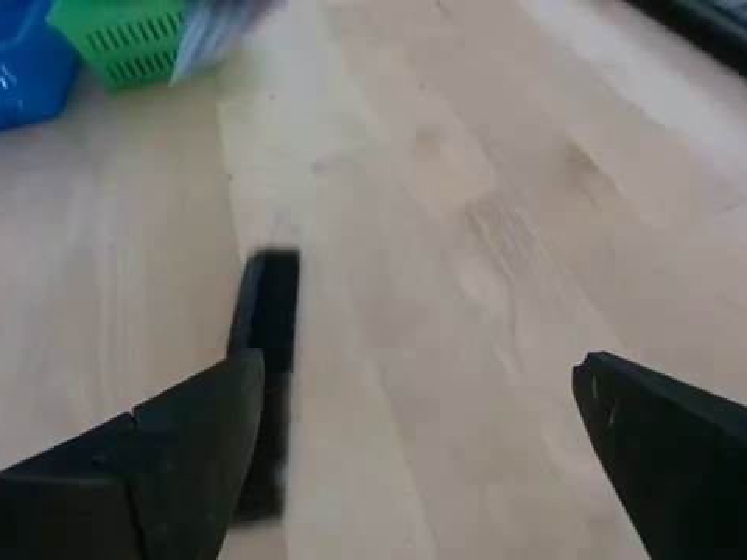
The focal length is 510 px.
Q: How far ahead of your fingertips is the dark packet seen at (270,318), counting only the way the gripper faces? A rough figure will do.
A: roughly 11 centimeters
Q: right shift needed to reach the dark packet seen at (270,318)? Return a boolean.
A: false
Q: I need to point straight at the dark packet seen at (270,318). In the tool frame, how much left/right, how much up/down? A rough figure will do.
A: left by 5 centimeters; down by 4 centimeters
